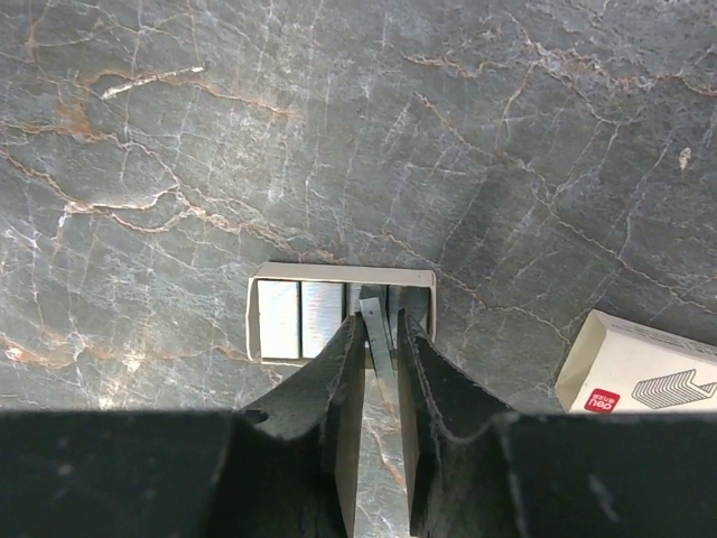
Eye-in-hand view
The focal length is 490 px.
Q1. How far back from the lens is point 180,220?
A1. 15.9 cm

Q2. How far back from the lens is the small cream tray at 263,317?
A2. 15.2 cm

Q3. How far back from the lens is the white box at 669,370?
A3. 13.5 cm

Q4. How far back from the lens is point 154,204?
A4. 15.8 cm

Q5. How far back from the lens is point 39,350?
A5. 18.3 cm

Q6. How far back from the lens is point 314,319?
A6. 15.1 cm

